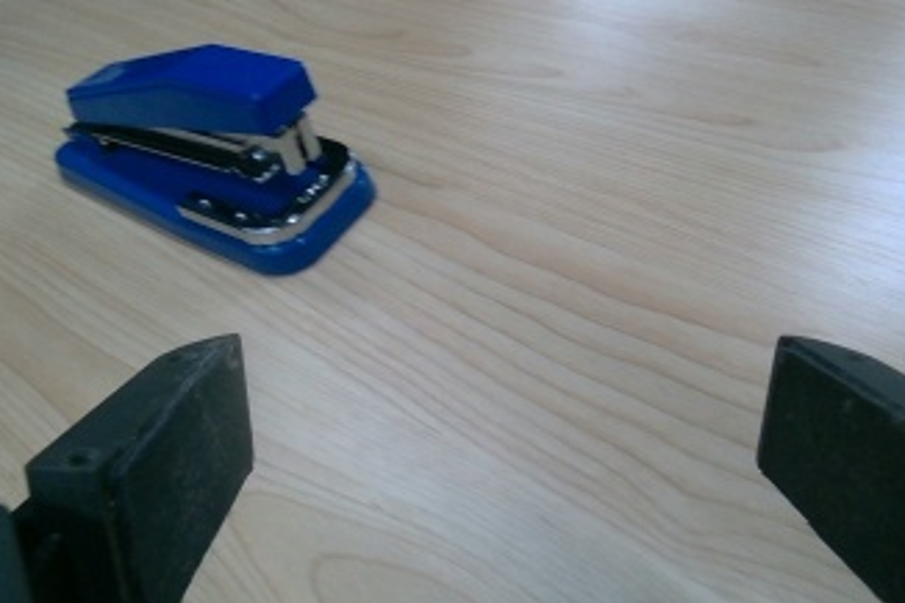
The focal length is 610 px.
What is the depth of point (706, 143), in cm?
23.3
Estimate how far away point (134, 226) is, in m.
0.229
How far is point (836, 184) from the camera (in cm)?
21.2
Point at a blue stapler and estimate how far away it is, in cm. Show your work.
Pixel: (195, 145)
Endpoints: (92, 75), (362, 211)
Size in the image = √((362 − 92)² + (211 − 75)²) = 302 px
Physical size ≈ 11.0 cm
Depth = focal length × physical size ÷ size in the image = 610 × 11.0 ÷ 302 = 22.2 cm
